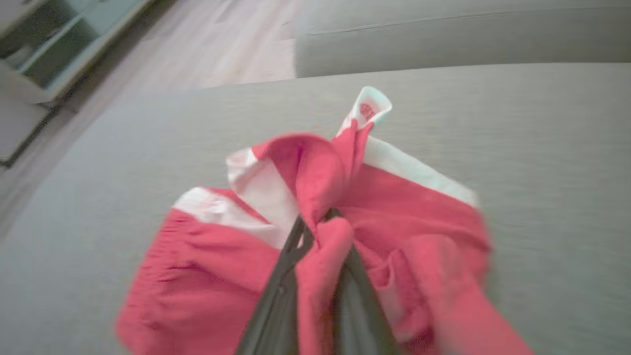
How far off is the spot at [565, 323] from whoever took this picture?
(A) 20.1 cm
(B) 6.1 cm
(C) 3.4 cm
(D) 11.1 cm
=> (D) 11.1 cm
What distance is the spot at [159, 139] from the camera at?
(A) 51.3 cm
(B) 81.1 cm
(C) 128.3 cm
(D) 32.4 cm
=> (D) 32.4 cm
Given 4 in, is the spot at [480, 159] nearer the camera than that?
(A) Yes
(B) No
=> (B) No
